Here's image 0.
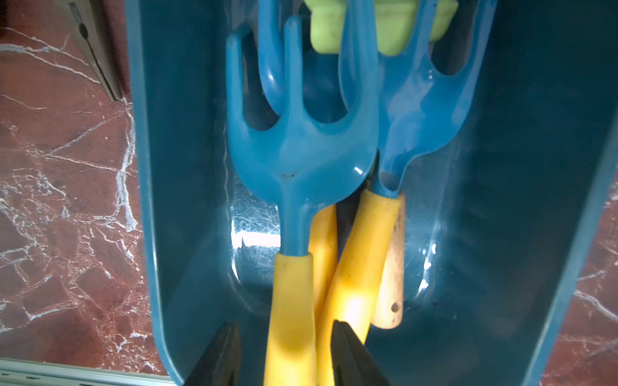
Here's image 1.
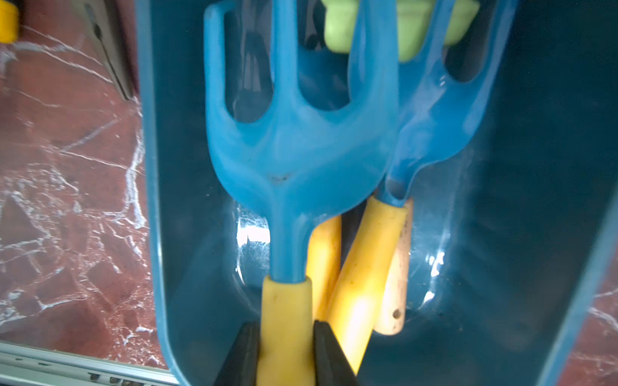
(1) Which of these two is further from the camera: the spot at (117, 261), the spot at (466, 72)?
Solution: spot at (117, 261)
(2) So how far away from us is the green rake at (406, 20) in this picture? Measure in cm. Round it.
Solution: 11
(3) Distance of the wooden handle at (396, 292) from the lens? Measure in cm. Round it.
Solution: 15
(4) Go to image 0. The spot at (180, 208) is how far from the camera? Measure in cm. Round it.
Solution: 12
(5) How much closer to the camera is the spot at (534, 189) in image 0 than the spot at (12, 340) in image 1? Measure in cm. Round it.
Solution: 10
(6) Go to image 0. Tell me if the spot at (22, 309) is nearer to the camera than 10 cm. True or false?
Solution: False.
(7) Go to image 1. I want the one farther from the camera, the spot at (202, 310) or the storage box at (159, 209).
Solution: spot at (202, 310)
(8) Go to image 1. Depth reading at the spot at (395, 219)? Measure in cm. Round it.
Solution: 12
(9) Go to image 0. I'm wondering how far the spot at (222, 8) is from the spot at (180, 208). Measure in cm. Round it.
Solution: 10
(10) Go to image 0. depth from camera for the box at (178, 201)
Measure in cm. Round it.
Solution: 12
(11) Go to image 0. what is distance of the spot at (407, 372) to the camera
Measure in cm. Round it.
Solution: 16
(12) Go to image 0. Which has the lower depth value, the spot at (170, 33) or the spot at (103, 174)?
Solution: spot at (170, 33)
